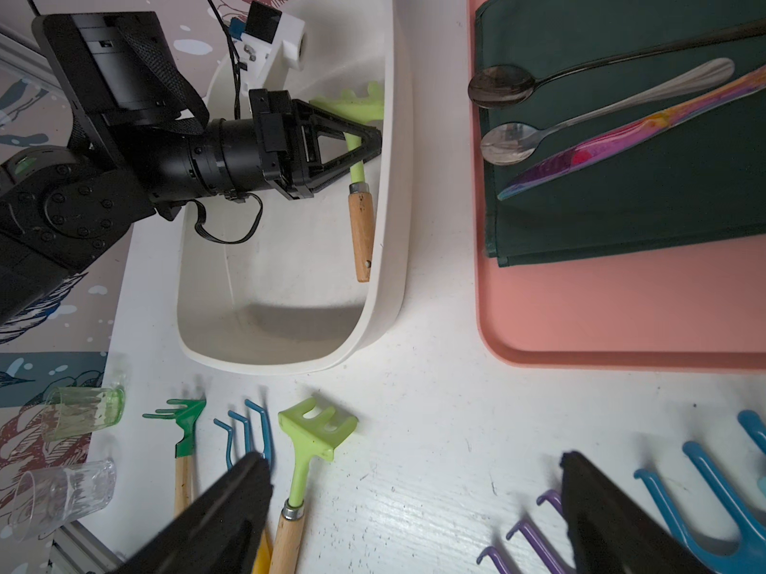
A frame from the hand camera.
Horizontally in the frame, is the hand to the right or left of the rake at (362, 233)? right
Do the gripper's fingertips sit more than 70 mm away from the storage box at (389, 307), measured in a straight line? yes
fingertips past the rake at (362, 233) after moving the gripper 500 mm forward? yes
